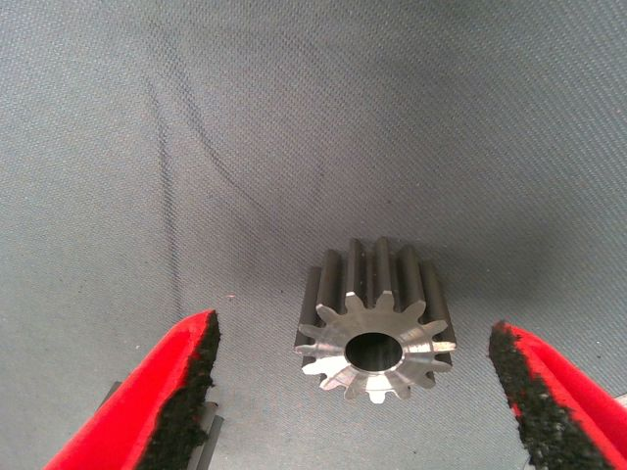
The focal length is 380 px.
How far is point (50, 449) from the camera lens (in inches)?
7.87

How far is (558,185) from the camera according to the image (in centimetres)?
10.0

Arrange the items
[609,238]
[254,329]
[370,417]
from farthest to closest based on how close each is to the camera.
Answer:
[370,417] > [254,329] > [609,238]

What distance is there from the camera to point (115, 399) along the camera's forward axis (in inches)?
2.52

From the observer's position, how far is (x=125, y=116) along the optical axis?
0.327 ft

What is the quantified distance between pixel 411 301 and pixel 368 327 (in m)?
0.013

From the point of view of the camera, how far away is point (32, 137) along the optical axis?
0.105m

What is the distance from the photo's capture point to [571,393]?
0.230ft

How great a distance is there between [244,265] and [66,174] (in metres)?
0.058

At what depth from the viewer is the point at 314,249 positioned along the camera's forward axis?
116mm

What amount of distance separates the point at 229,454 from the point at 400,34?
0.629ft

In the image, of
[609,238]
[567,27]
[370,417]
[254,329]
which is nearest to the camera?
[567,27]

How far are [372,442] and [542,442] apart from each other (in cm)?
11.2

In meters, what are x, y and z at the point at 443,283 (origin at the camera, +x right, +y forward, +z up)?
(0.038, 0.119, -0.014)

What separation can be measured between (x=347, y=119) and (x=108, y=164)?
0.225 feet

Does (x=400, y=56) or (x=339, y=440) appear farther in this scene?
(x=339, y=440)

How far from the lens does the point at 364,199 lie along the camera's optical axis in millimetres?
106

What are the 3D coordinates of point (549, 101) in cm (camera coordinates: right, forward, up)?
(5.4, 9.0, 3.3)

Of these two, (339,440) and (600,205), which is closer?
(600,205)

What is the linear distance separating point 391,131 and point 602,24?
49mm

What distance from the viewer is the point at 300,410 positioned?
0.531 ft

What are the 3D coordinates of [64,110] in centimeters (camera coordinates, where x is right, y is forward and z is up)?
(-6.8, 10.0, 3.4)

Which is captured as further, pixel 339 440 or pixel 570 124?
pixel 339 440
